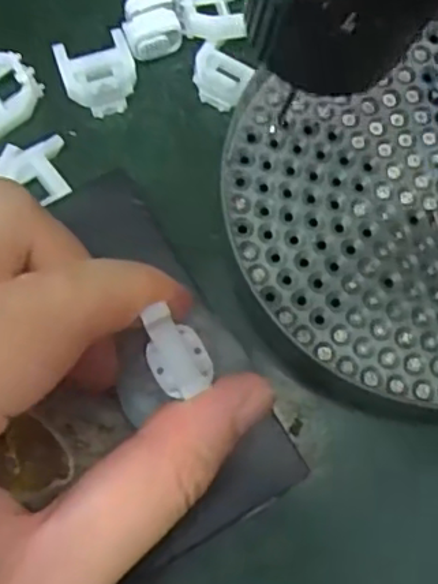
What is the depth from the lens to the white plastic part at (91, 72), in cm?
22.6
